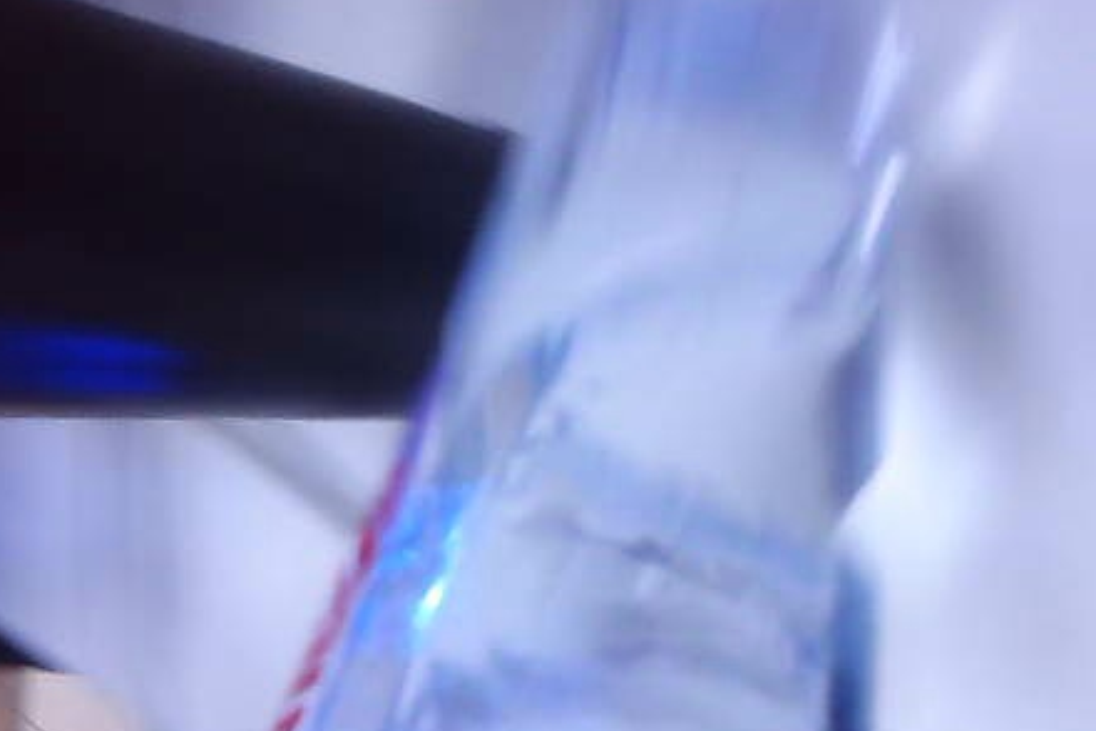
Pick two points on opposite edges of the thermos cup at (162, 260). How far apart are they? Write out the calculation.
Actual span ~ 6.0 cm
Opposite edges: (159, 414), (167, 32)
Span in the image = sqrt((167 - 159)**2 + (414 - 32)**2) = 382 px
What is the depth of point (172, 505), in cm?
34.8
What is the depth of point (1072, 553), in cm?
18.9
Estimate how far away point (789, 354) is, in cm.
21.2
